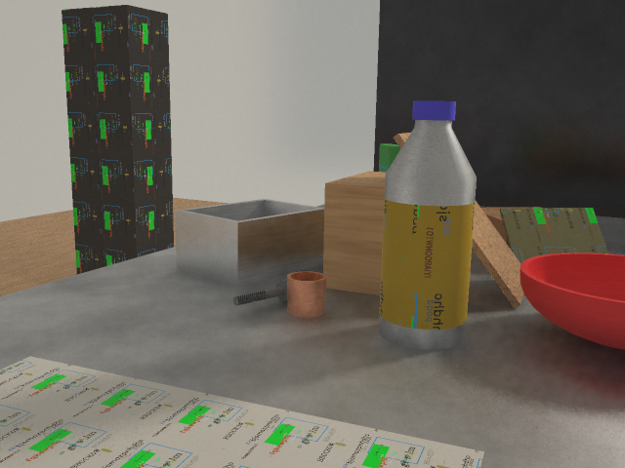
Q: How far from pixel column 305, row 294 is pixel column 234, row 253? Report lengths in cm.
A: 11 centimetres.
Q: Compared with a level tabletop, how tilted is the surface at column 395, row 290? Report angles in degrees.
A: 90 degrees.
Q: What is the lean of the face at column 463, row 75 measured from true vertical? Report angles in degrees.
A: 0 degrees.
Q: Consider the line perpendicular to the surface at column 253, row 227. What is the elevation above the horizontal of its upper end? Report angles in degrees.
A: 0 degrees.
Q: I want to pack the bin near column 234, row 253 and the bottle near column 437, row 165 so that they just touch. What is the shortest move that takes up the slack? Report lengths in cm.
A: 16 centimetres.
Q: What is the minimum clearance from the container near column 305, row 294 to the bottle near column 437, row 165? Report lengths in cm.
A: 5 centimetres.
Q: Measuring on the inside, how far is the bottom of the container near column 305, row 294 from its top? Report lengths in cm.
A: 2 centimetres.
